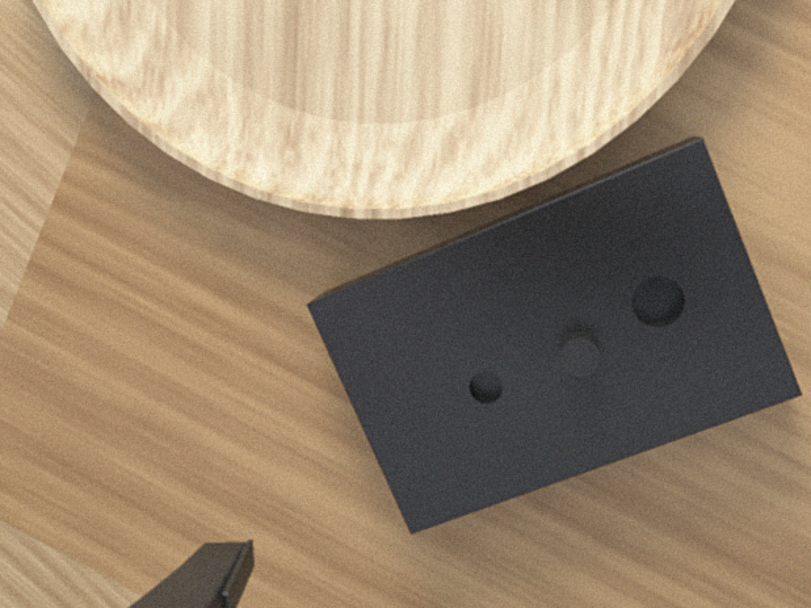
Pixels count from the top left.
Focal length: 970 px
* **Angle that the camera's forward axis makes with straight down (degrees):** 15
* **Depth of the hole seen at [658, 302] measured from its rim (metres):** 0.006
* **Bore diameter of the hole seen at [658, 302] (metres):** 0.014
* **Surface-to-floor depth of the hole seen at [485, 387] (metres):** 0.006
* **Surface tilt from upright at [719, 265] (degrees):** 90
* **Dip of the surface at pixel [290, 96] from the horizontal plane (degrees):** 0
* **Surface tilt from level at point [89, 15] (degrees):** 25
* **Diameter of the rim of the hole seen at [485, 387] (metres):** 0.009
